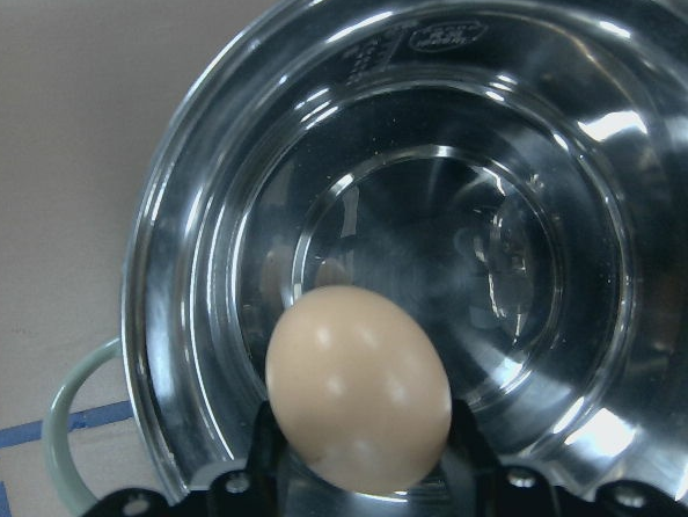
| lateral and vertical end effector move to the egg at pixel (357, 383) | 0.3cm to the left; 2.4cm up |
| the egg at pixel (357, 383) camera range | 13.6cm |
